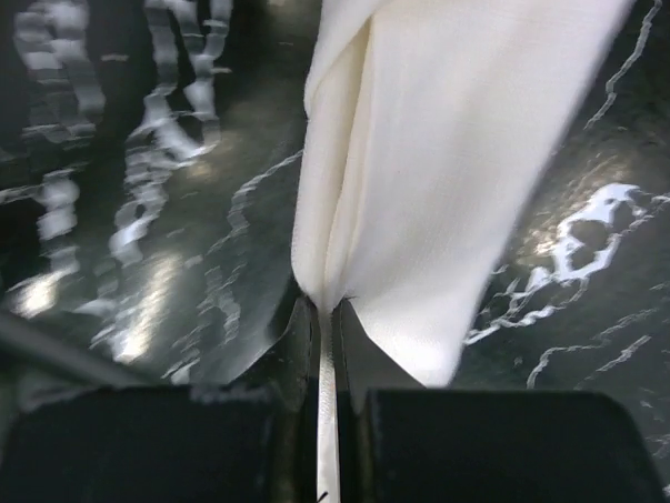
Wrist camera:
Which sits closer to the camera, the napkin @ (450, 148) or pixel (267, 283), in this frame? The napkin @ (450, 148)
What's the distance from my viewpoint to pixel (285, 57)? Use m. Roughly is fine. 0.15 metres
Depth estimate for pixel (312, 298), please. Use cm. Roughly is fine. 14 centimetres
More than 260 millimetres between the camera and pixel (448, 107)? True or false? False
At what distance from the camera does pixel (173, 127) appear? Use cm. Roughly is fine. 16 centimetres
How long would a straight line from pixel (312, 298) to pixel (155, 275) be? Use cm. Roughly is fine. 10 centimetres
